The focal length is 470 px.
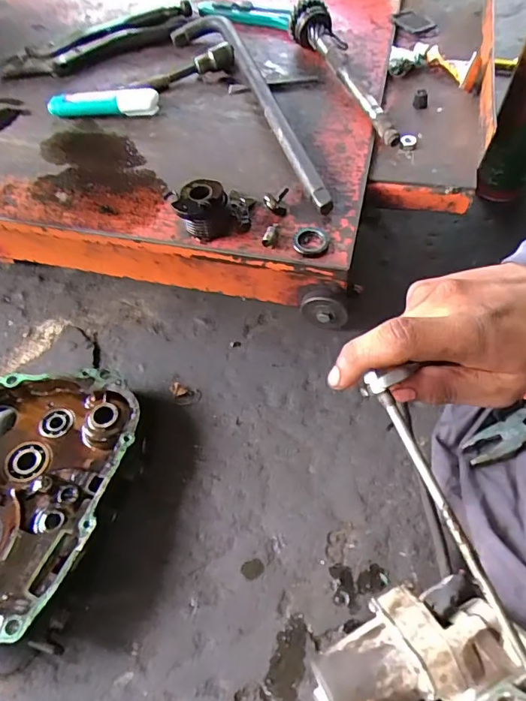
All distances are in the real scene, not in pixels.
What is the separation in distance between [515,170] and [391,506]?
1.373 ft

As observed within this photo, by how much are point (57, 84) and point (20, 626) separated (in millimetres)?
491

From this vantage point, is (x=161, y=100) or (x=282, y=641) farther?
(x=161, y=100)

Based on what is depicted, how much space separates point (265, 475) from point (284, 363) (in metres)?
0.121

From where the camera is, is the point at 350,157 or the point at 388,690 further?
the point at 350,157

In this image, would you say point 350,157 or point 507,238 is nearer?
point 350,157

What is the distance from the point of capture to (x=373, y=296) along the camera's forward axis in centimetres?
53.6

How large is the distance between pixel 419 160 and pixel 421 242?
0.186 meters

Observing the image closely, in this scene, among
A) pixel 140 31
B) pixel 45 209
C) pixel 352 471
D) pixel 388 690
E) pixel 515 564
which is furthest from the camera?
pixel 140 31

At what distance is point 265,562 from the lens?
39.3 cm

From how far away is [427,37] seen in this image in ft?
1.675

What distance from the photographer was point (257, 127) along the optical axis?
436 millimetres

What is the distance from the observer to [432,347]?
0.216m

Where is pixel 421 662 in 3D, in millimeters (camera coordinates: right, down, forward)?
(95, 188, 282)

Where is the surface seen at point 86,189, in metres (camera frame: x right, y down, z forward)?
(-0.150, -0.137, 0.398)

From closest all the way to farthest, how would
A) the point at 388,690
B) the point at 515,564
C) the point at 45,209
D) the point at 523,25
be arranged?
the point at 388,690 → the point at 515,564 → the point at 45,209 → the point at 523,25

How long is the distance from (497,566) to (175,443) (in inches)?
11.44

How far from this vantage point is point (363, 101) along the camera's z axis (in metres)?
0.429

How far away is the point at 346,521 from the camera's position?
40.7cm

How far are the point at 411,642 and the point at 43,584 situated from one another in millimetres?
264

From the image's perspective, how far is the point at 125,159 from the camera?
0.419 metres

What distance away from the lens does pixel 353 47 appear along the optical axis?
1.632 ft

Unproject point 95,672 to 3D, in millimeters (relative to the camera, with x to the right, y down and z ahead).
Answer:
(-131, 252, 368)
